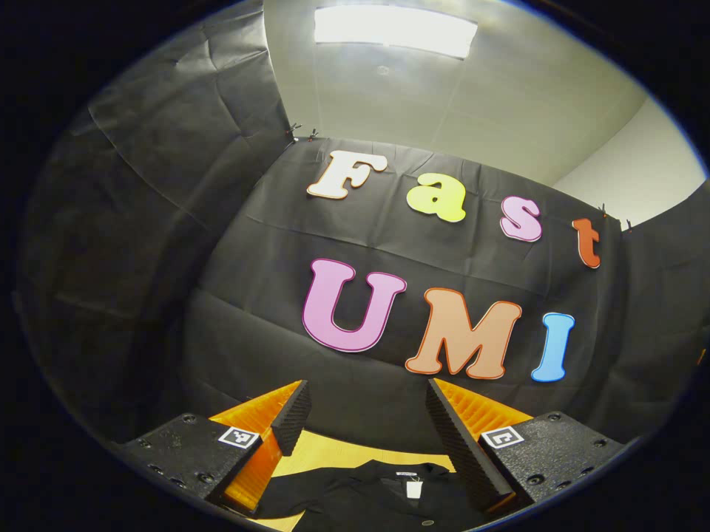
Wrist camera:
How much distance separates the camera from point x=432, y=352? A rough figure will do. Don't use digits. Answer: Five hundred ninety-seven millimetres.
How far is point x=355, y=368 from me, looking through this camera? A rough figure will do. Don't use digits. Answer: Six hundred five millimetres.
How far is it from point x=355, y=368 over to point x=432, y=352? A rough figure will do. Don't use digits. Answer: Two hundred twenty-four millimetres.
Camera-to-point x=318, y=187 range? A rough figure will do. Don't use digits. Answer: Eight hundred eighty-two millimetres.
Is point x=178, y=264 in excess of 960 millimetres from the lens? (yes/no) Answer: No.
